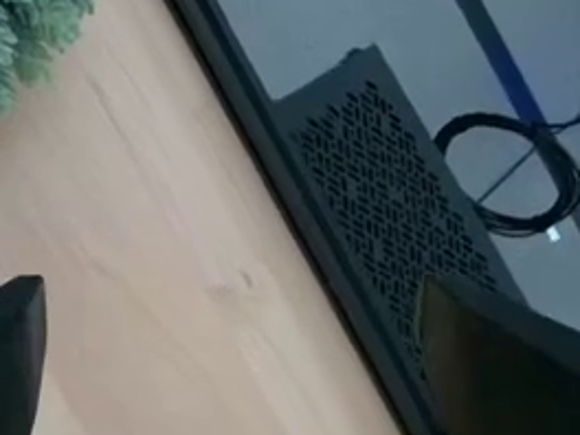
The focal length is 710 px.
* **the point at (194,407) camera distance:** 38.3 centimetres
* **the point at (108,291) distance from lens:** 36.7 centimetres
* **the point at (475,77) depth:** 169.3 centimetres
* **closer: the point at (550,411) or the point at (273,262):** the point at (550,411)
* **the point at (135,119) depth from viewpoint:** 38.5 centimetres
* **the point at (157,132) depth estimate:** 39.1 centimetres
